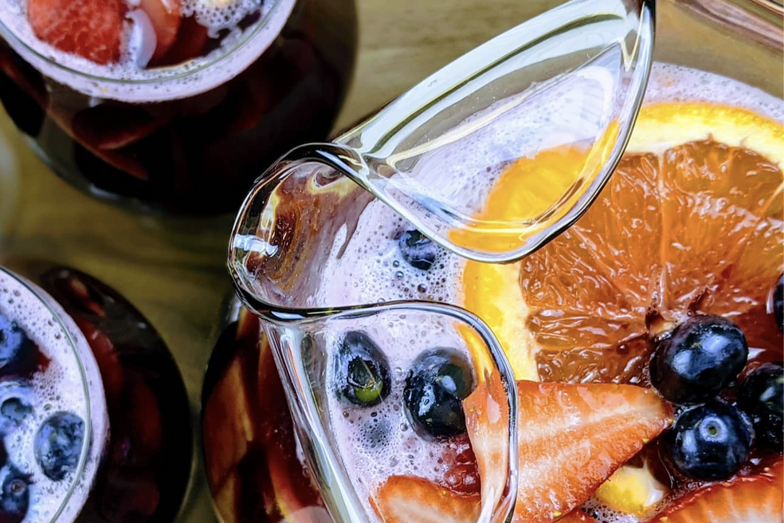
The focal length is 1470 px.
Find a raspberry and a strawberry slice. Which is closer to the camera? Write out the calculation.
Raspberry: at (77, 11), depth ~ 28.7 cm
Strawberry slice: at (566, 442), depth ~ 24.6 cm
Compare the depths: 24.6 < 28.7
Closer to the camera: strawberry slice
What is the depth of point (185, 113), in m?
0.295
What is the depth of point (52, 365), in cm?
29.8
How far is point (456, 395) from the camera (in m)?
0.243
